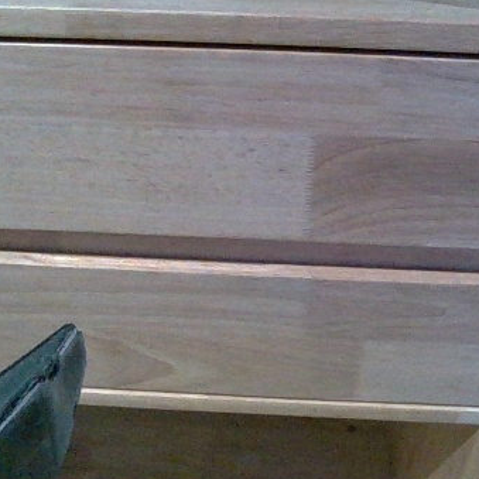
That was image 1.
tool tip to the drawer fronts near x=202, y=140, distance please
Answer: 27.5 cm
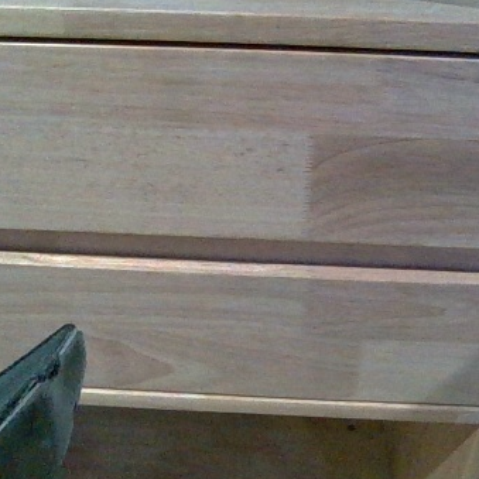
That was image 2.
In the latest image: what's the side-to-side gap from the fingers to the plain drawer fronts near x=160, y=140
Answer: left 7.0 cm
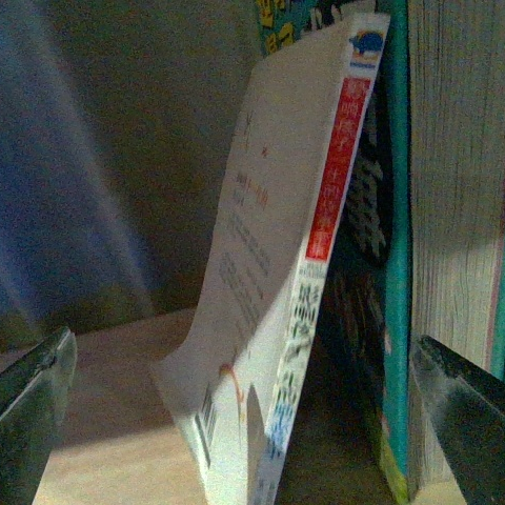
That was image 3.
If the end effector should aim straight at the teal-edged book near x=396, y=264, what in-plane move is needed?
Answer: right 5.2 cm; up 0.2 cm
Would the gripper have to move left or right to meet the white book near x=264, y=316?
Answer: right
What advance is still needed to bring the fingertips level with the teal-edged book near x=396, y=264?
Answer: 3.6 cm
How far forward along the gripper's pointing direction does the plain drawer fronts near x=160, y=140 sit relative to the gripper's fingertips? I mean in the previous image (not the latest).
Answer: 26.5 cm
